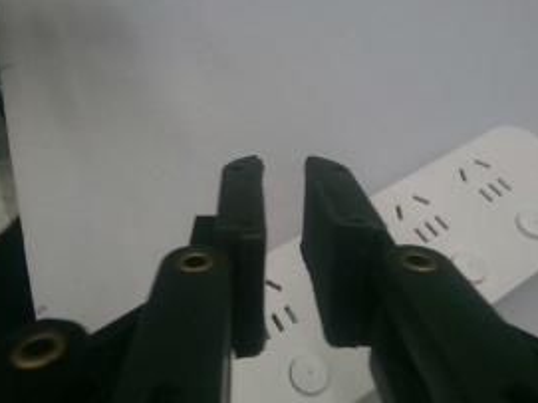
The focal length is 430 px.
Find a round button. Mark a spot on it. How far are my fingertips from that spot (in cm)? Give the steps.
Where the fingertips would meet: at (269, 197), depth ≈ 11.2 cm
Round button: at (310, 368), depth ≈ 16.3 cm
Forward = object depth - fingertip depth = 16.3 - 11.2 = 5.1 cm
Right of the fingertips ≈ 2.0 cm
Down from the fingertips ≈ 6.9 cm
Distance = √(forward² + right² + down²) = √(5.1² + 2.0² + 6.9²) = 8.8 cm
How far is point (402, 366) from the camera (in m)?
0.065
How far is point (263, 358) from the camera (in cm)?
16.7
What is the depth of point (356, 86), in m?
0.296
